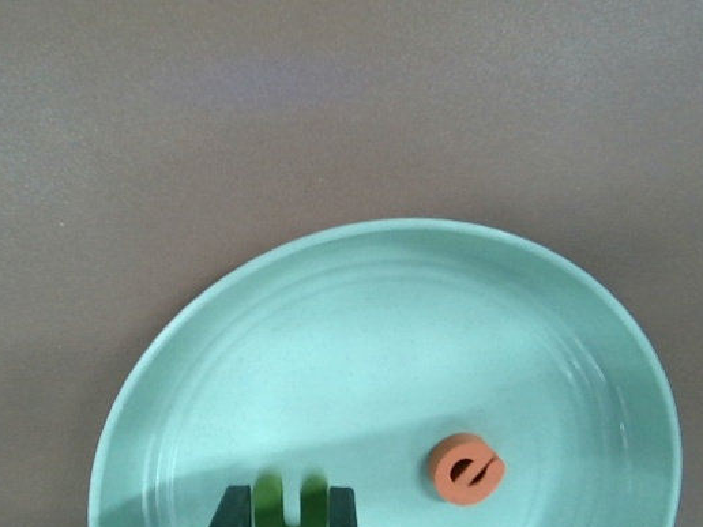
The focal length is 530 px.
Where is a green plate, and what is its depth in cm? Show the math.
Pixel: (368, 341)
Edge pixels: (132, 370), (680, 459)
Apparent size = √((680 - 132)² + (459 - 370)²) = 555 px
Physical size ≈ 18.0 cm
Distance = focal length · physical size / apparent size = 530 · 18.0 / 555 = 17.2 cm
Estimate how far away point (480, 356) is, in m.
0.18
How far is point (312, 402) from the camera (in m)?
0.18
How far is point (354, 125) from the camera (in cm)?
16.9
